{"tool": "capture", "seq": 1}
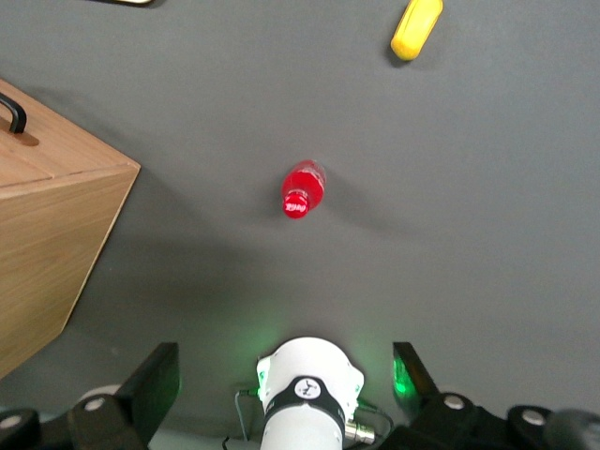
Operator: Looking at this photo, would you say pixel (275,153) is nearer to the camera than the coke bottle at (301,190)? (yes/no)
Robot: No
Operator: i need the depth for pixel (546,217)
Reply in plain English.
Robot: 53.9 cm or so.
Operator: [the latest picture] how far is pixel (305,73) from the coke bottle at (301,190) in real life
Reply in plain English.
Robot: Around 19.5 cm.
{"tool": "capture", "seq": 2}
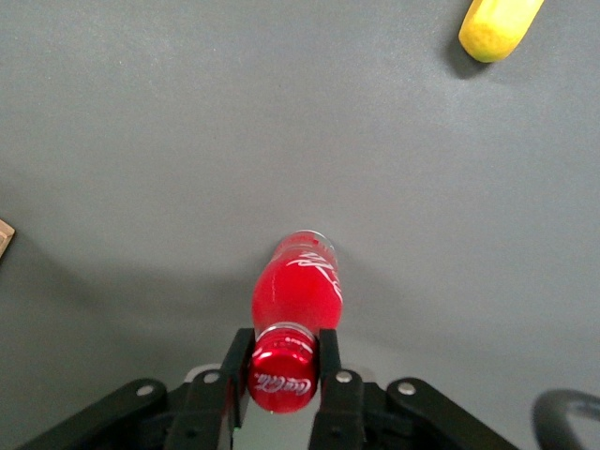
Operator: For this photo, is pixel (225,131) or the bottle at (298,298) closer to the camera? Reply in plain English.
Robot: The bottle at (298,298), I think.
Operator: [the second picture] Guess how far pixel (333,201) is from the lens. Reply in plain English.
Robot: That's 30.3 cm.
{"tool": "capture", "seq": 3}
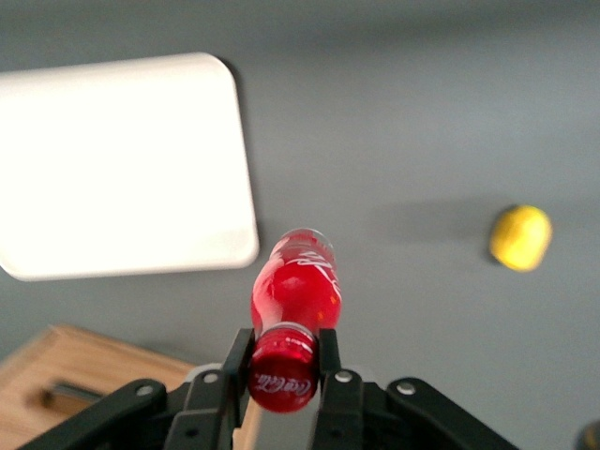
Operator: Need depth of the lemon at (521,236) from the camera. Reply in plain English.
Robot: Roughly 43.1 cm.
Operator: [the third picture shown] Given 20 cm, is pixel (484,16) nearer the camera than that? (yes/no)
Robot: No
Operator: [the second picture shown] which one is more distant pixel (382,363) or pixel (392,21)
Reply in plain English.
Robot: My answer is pixel (382,363).
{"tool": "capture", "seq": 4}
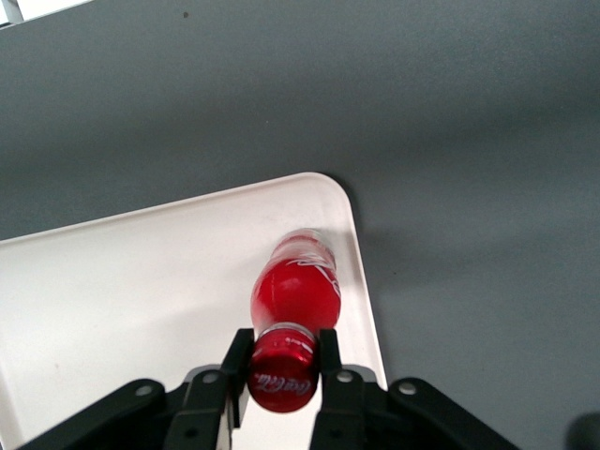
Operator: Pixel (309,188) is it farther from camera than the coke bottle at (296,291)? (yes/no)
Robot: Yes
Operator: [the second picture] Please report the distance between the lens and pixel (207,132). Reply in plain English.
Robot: 29.9 cm from the camera.
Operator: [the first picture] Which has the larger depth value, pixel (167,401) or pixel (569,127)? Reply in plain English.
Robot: That's pixel (569,127).
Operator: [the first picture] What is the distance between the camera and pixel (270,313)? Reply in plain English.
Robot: Roughly 61.8 cm.
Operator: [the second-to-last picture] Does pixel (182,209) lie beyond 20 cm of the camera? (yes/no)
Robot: Yes
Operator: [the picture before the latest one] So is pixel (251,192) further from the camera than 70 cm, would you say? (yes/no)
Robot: No
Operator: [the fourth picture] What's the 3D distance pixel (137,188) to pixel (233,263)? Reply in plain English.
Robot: Roughly 10.5 cm in a straight line.
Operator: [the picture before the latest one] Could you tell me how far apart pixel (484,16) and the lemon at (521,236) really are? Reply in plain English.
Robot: Around 25.5 cm, point to point.
